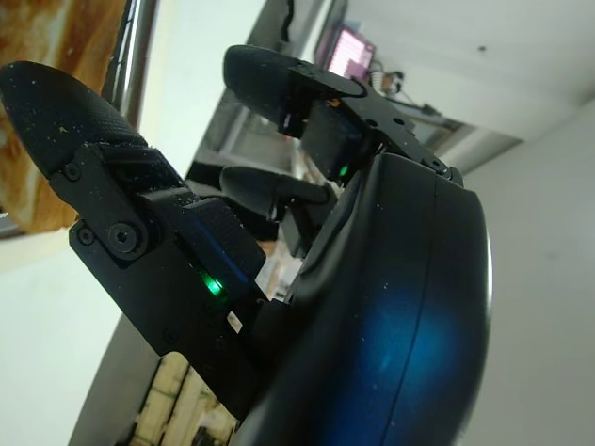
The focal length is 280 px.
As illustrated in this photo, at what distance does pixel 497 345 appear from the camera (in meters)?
1.73

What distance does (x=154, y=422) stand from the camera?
249.3cm

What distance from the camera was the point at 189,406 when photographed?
98.57 inches

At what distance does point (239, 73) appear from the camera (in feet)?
0.36

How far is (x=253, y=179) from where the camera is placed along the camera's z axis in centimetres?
16.9

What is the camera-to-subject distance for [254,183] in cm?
16.9
